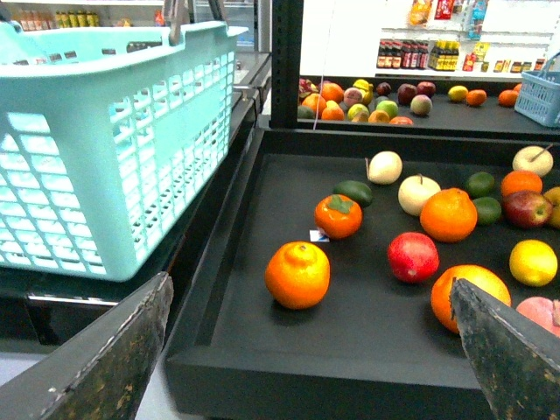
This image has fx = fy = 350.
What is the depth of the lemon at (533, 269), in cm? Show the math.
Physical span ≈ 7.9 cm
Edge pixels: (533, 240), (533, 286)
Apparent span = 286 - 240 = 46 px
Distance = focal length × physical span / apparent span = 350 × 7.9 / 46 = 60.1 cm
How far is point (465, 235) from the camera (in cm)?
66.3
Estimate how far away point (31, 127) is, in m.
0.218
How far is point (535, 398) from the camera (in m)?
0.072
